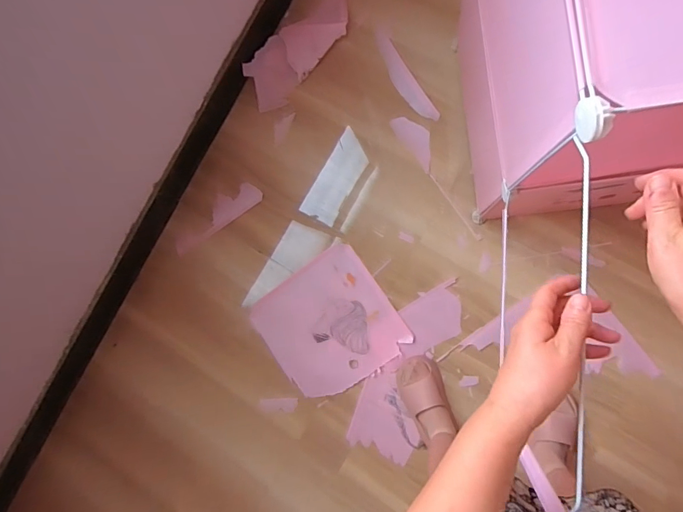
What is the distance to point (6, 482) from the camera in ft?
4.404

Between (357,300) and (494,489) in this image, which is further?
(357,300)

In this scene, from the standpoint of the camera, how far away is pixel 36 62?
958 millimetres

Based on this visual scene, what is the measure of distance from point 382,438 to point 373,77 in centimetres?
98.9

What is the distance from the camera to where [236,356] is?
1.315 metres

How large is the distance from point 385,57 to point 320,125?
0.258m

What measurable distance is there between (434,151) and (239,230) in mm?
593

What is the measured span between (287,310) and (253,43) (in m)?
0.760

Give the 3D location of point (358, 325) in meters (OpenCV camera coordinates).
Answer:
(0.048, 0.190, 1.085)

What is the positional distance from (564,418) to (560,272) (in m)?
0.349

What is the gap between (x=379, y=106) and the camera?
3.620ft

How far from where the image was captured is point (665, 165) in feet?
2.346

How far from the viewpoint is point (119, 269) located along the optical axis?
3.786ft

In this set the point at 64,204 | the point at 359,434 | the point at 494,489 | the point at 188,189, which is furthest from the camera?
the point at 188,189

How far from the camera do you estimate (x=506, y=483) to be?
288 mm

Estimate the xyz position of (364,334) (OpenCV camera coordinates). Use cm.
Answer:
(6.3, 21.3, 108.0)

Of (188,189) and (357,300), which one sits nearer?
(357,300)

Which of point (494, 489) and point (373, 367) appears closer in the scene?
point (494, 489)

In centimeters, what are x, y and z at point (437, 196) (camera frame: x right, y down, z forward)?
(25.6, -16.0, 105.3)

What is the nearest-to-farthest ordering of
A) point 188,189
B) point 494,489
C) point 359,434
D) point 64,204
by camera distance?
point 494,489
point 64,204
point 359,434
point 188,189

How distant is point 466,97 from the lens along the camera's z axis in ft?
3.444

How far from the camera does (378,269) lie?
3.547ft

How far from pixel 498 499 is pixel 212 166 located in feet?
3.732
